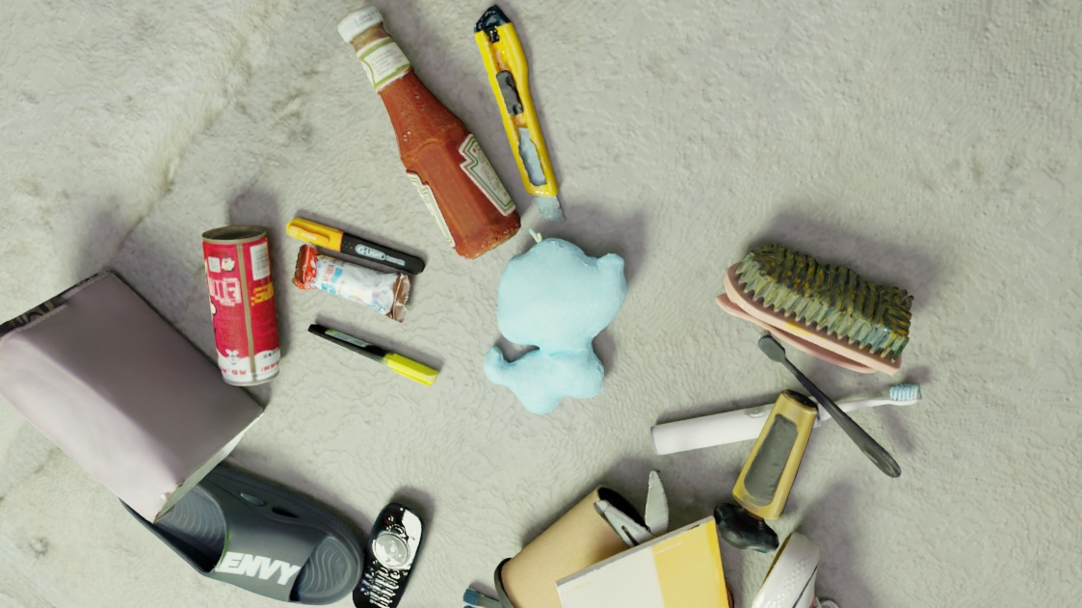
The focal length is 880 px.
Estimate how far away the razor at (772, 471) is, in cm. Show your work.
Edges: (789, 390), (739, 548)
Actual size across the line of sight ≈ 13.6 cm
Apparent size = √((789 − 739)² + (548 − 390)²) = 166 px
Distance = focal length × actual size / apparent size = 880 × 13.6 / 166 = 72.1 cm
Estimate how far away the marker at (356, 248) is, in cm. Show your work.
Edges: (287, 224), (423, 270)
Actual size across the line of sight ≈ 12.3 cm
Apparent size = √((423 − 287)² + (270 − 224)²) = 144 px
Distance = focal length × actual size / apparent size = 880 × 12.3 / 144 = 75.2 cm
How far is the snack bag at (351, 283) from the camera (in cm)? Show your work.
Edges: (296, 264), (409, 299)
Actual size across the line of sight ≈ 10.2 cm
Apparent size = √((409 − 296)² + (299 − 264)²) = 118 px
Distance = focal length × actual size / apparent size = 880 × 10.2 / 118 = 76.1 cm
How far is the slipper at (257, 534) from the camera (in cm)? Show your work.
Edges: (124, 504), (351, 591)
Actual size across the line of sight ≈ 23.2 cm
Apparent size = √((351 − 124)² + (591 − 504)²) = 243 px
Distance = focal length × actual size / apparent size = 880 × 23.2 / 243 = 84.0 cm
